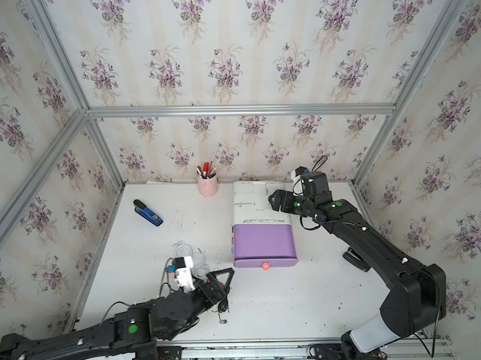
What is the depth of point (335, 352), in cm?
75.4
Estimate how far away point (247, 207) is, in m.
0.842
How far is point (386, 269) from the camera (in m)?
0.476
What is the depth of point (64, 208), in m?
0.877
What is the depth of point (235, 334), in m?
0.800
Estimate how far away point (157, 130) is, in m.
1.055
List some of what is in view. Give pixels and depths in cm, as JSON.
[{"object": "red pens in cup", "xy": [205, 171], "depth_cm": 113.1}, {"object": "aluminium frame rail", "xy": [93, 112], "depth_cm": 94.9}, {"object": "pink pen cup", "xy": [208, 186], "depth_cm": 111.6}, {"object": "blue stapler", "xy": [141, 209], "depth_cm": 107.1}]
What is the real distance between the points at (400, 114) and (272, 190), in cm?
59.7
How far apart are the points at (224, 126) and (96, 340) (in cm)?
86.0
